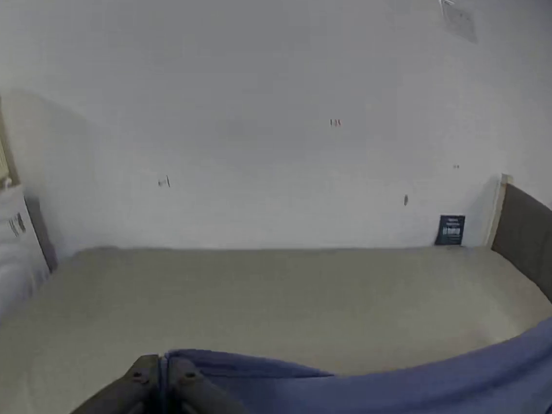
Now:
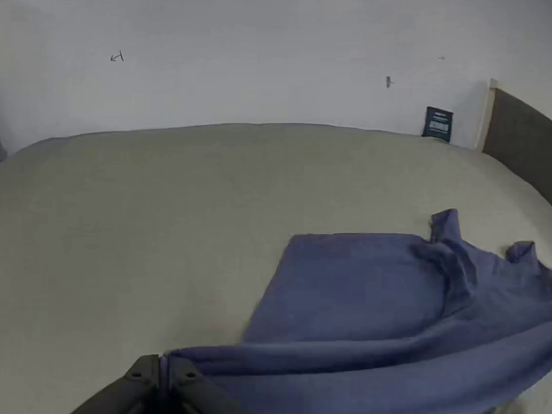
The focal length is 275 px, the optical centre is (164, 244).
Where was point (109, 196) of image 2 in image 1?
[165, 341]
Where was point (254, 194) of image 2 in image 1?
[279, 349]
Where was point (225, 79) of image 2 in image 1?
[260, 209]
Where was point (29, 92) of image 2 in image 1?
[81, 202]
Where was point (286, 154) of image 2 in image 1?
[310, 297]
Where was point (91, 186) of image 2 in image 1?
[147, 325]
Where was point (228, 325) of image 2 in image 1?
out of view
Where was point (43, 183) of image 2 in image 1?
[103, 310]
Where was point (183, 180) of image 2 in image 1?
[224, 330]
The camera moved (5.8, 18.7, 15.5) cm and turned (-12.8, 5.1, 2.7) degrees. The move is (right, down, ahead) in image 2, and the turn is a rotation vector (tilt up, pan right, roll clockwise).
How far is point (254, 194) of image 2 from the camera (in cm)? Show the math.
Match in image 1: (279, 349)
Lens distortion: too large to triangulate
Depth by eye ≈ 47.7 cm
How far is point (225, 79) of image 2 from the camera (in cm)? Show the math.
Match in image 1: (260, 209)
Lens distortion: too large to triangulate
Depth by eye ≈ 79.7 cm
